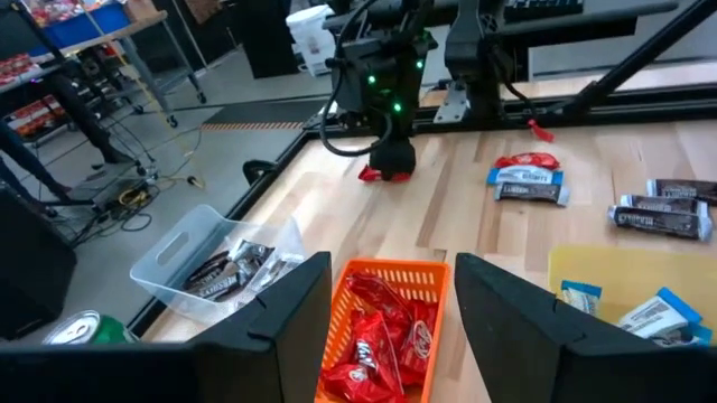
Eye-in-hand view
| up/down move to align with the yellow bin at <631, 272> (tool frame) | 11 cm down |
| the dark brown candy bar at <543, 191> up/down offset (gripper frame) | 9 cm down |
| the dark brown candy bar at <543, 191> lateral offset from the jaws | 22 cm to the right |
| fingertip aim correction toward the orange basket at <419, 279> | 5 cm to the right, then 15 cm down |
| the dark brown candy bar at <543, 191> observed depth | 46 cm |
